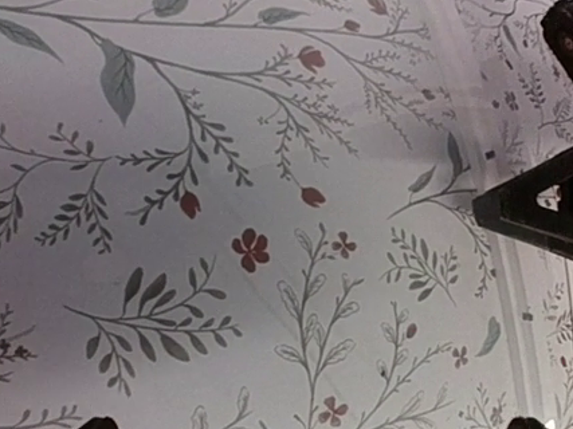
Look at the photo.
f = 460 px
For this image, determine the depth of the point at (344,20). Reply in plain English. From the lens, the point at (344,20) is about 9.6 inches away.
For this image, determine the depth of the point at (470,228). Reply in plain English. From the lens, the point at (470,228) is about 9.8 inches away.
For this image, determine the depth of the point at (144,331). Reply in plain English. From the lens, the point at (144,331) is about 6.3 inches away.
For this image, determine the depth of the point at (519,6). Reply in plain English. From the lens, the point at (519,6) is about 14.1 inches away.
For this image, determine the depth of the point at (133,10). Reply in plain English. From the lens, the point at (133,10) is about 7.4 inches away.
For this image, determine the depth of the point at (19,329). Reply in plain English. From the lens, the point at (19,329) is about 5.5 inches away.
